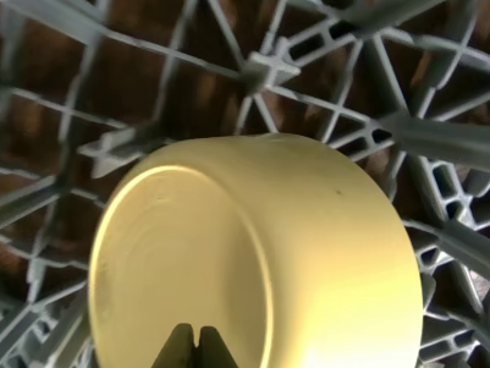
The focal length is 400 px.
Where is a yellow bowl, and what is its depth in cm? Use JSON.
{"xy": [252, 245], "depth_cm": 10.6}
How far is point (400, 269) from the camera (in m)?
0.120
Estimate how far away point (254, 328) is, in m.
0.105
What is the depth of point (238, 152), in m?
0.127
